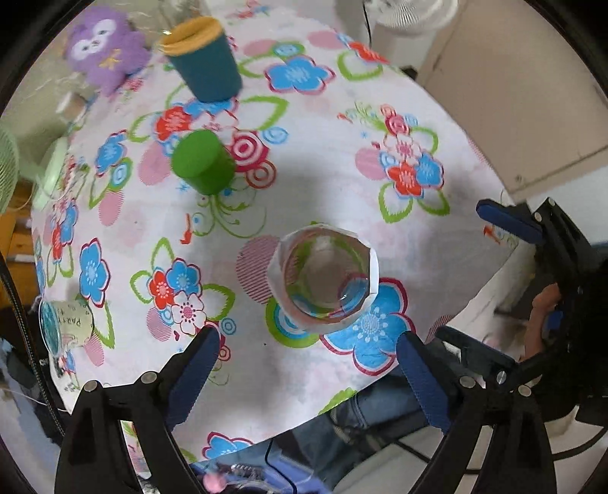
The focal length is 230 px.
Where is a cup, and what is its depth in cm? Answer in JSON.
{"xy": [326, 283], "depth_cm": 13.4}
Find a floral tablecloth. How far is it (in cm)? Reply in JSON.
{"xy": [334, 160], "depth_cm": 20.7}
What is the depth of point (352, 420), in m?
0.30
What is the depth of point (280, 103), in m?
0.21
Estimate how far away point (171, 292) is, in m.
0.21
